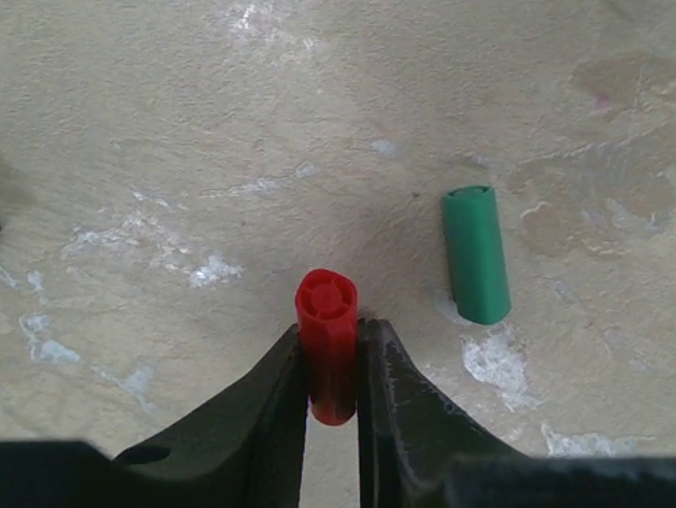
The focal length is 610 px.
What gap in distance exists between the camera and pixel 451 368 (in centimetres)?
15.5

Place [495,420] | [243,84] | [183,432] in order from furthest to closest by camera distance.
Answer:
[495,420] > [243,84] > [183,432]

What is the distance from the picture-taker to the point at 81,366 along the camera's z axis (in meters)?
0.163

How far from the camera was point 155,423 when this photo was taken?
0.166 meters

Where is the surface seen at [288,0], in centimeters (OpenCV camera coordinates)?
(-1.1, -5.5, 13.1)

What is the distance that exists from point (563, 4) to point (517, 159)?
0.035 metres

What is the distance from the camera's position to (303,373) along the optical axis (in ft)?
0.396

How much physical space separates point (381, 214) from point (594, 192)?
5.0 cm

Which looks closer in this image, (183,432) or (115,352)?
(183,432)

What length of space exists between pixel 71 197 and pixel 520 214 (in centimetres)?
10.7

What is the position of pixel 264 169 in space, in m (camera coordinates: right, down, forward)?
(-0.017, -0.020, 0.143)

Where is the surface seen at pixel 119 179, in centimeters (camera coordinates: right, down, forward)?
(-5.2, -1.8, 14.7)

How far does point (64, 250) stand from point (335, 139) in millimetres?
72

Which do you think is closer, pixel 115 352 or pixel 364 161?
pixel 364 161

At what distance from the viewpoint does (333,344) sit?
0.123m

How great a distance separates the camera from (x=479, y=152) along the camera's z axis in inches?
5.44

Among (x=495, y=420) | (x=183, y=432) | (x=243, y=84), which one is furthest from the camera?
(x=495, y=420)

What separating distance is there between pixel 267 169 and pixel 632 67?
8.6cm

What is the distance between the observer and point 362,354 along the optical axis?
0.125m

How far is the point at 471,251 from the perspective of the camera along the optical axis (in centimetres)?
13.6

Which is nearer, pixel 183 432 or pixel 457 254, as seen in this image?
pixel 183 432

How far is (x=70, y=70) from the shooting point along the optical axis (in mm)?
140

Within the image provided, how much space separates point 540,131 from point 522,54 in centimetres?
1.8
